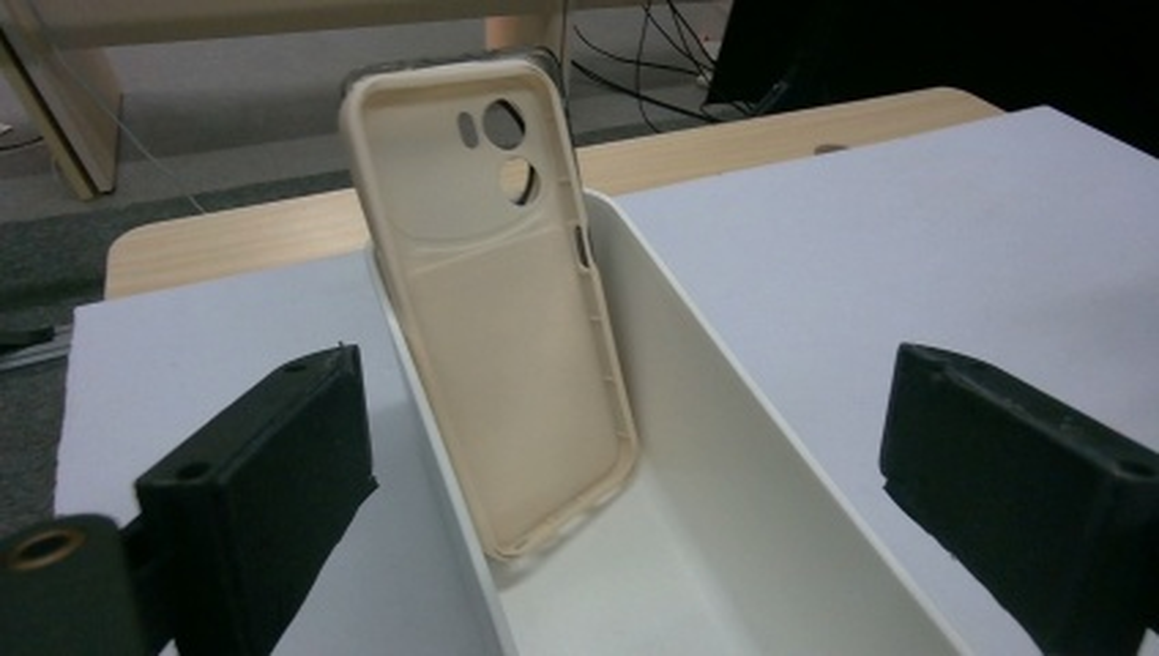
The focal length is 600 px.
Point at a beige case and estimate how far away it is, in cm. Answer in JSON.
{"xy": [452, 127], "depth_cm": 19.9}
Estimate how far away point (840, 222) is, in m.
0.412
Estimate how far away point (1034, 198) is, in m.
0.458
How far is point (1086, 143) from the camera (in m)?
0.528
